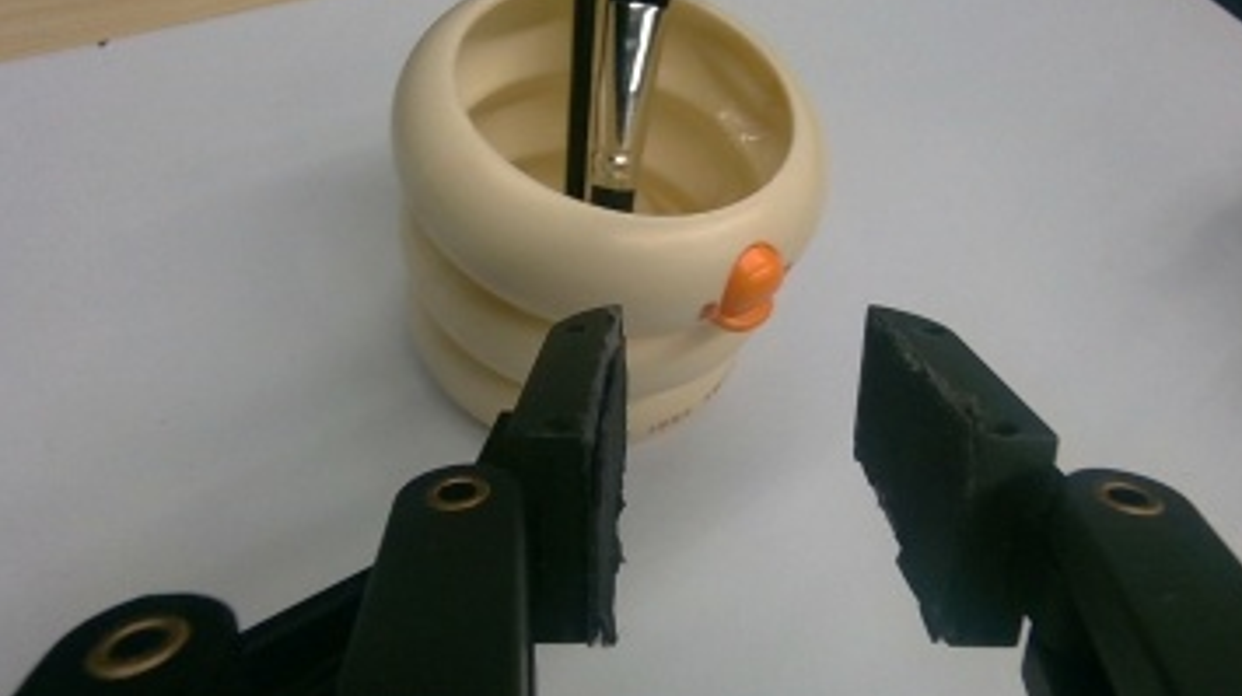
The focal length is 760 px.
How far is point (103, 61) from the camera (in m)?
0.261
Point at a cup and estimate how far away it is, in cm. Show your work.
Position in the image: (523, 257)
Edge pixels: (403, 187), (814, 226)
Size in the image = √((814 - 403)² + (226 - 187)²) = 413 px
True size ≈ 9.0 cm
Depth = focal length × true size / size in the image = 760 × 9.0 / 413 = 16.6 cm
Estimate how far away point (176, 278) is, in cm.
22.6
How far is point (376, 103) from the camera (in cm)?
28.1
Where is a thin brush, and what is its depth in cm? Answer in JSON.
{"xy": [638, 5], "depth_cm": 17.8}
